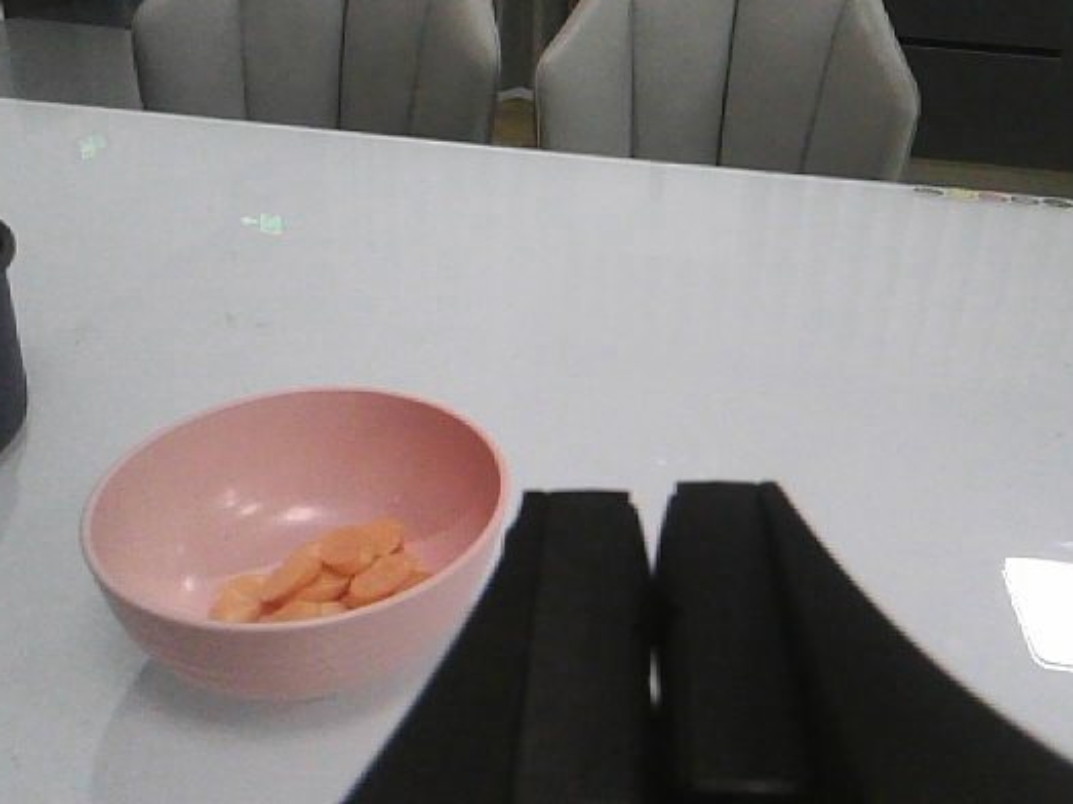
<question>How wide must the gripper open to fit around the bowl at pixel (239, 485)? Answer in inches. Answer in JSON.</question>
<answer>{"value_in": 5.0}</answer>
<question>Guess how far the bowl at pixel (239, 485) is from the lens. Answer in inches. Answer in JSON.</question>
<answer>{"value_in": 14.8}</answer>
